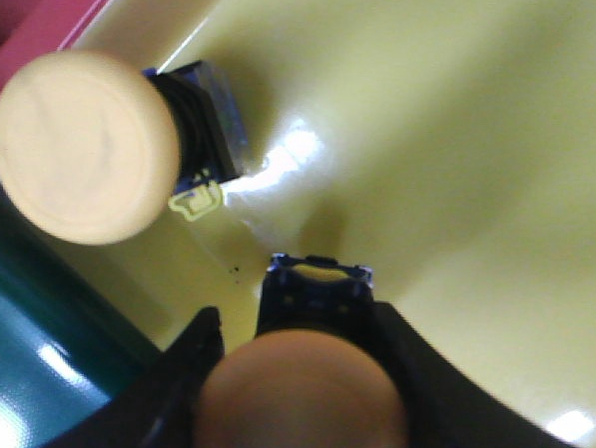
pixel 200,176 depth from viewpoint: 138 mm
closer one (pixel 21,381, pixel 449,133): Pixel 21,381
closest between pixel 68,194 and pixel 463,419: Pixel 463,419
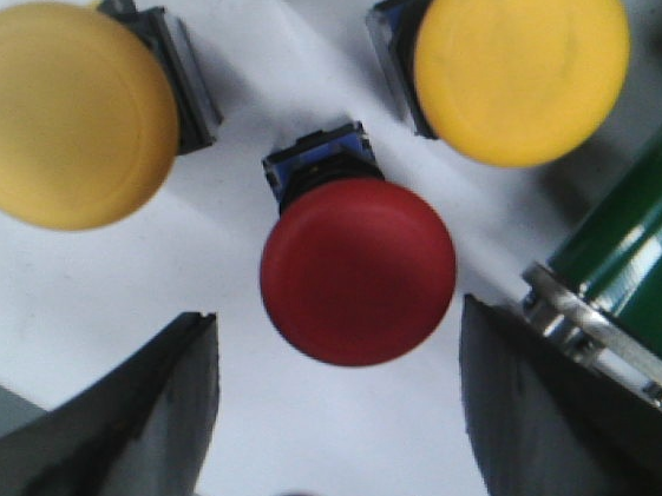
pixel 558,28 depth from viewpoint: 98 mm
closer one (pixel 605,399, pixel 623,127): Pixel 605,399
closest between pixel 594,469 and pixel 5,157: Pixel 594,469
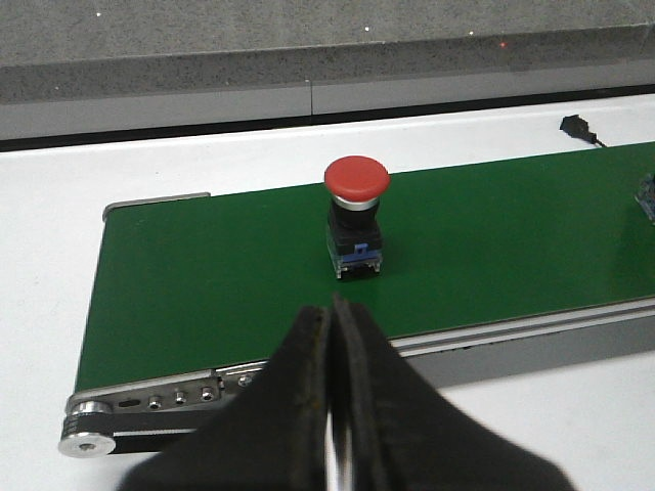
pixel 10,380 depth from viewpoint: 355 mm
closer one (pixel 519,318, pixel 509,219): Pixel 519,318
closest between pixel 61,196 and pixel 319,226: Pixel 319,226
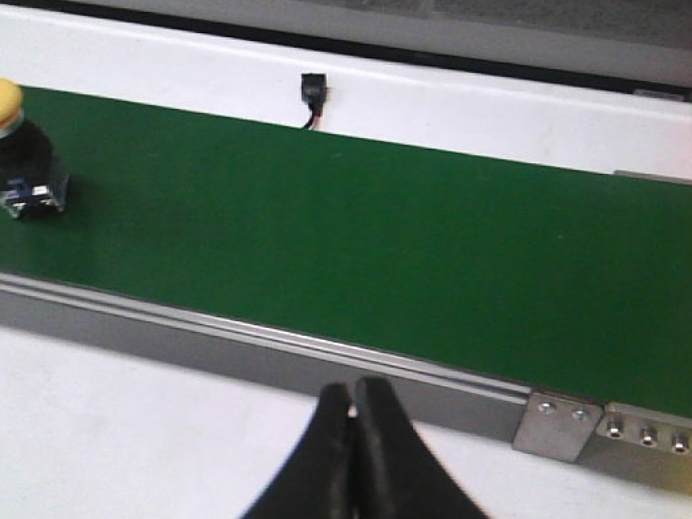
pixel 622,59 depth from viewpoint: 511 mm
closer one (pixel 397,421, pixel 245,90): Pixel 397,421
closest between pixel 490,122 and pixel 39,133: Pixel 39,133
